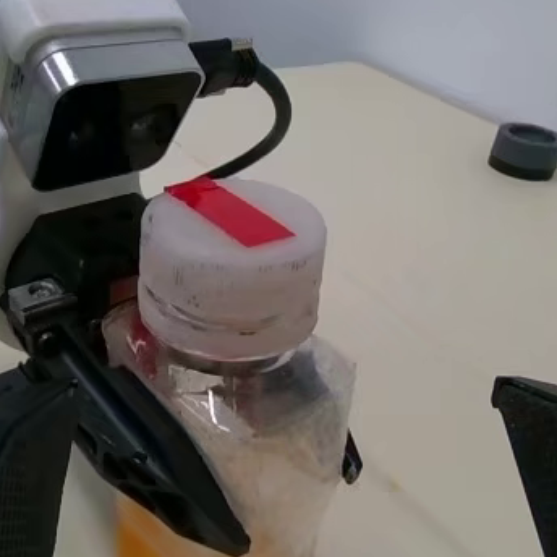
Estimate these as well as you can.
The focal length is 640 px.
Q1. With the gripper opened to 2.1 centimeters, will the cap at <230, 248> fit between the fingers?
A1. nope

